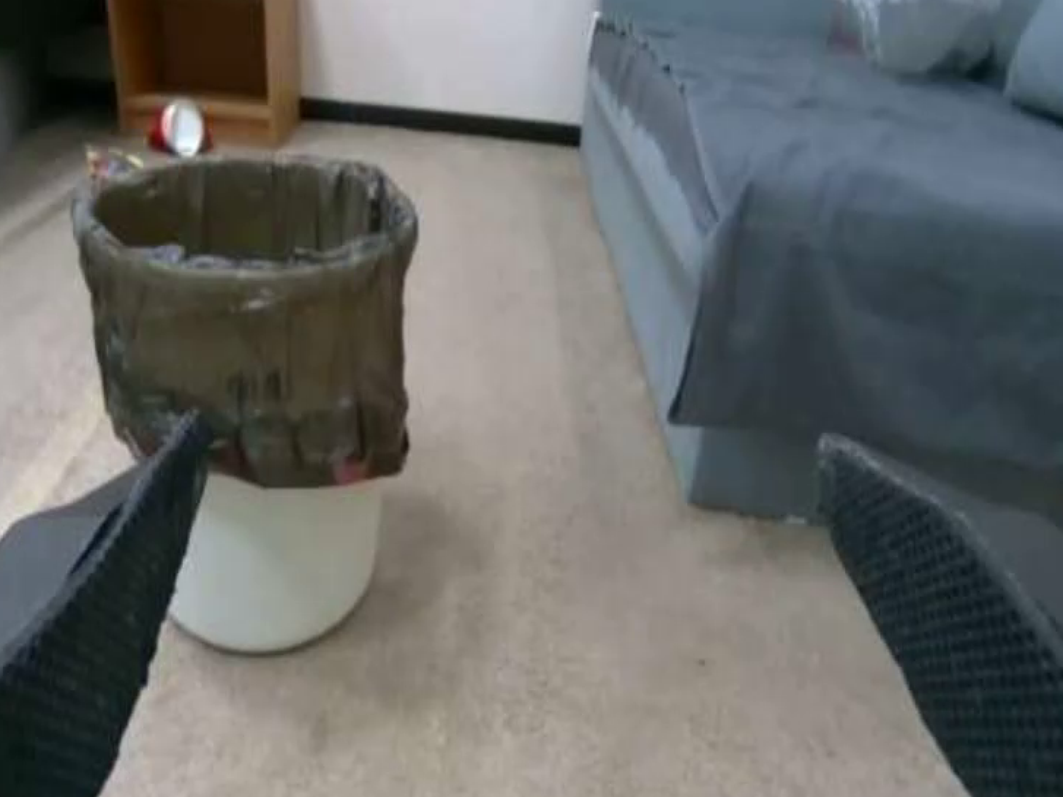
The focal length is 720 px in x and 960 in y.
how wide would u say the trash can is
Answer in cm. Roughly is fine. Say it as you would aloud. twenty-one centimetres
